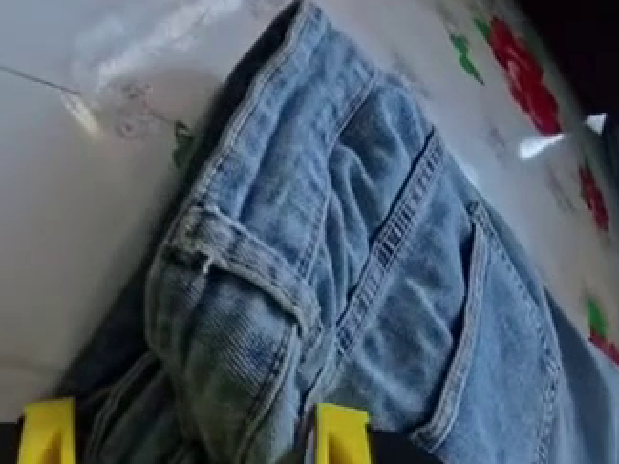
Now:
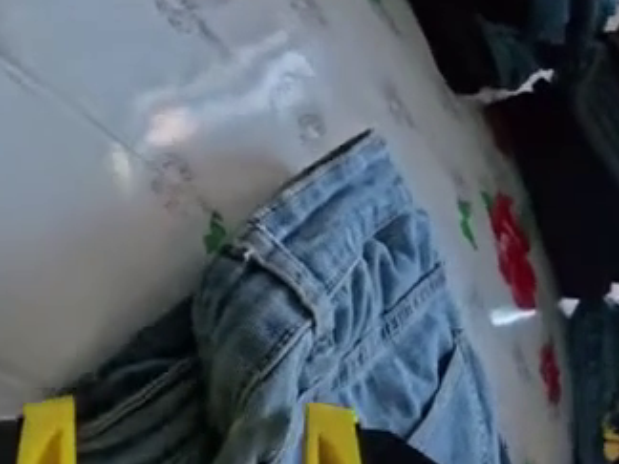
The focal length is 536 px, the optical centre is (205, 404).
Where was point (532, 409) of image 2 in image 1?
[582, 242]
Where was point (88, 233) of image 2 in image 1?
[43, 192]
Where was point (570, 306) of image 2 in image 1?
[598, 122]
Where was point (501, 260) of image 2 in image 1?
[513, 89]
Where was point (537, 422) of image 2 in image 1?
[591, 254]
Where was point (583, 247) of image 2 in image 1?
[596, 59]
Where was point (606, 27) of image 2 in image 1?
out of view
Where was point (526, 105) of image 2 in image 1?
out of view
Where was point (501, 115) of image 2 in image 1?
out of view
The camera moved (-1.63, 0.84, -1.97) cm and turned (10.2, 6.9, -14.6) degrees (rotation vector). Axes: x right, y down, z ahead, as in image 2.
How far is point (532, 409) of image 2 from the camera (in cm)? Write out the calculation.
Match in image 1: (582, 242)
Lens distortion: too large to triangulate
Depth ≈ 53.0 cm
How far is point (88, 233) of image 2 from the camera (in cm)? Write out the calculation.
Match in image 1: (43, 192)
Lens distortion: too large to triangulate
Depth ≈ 20.0 cm
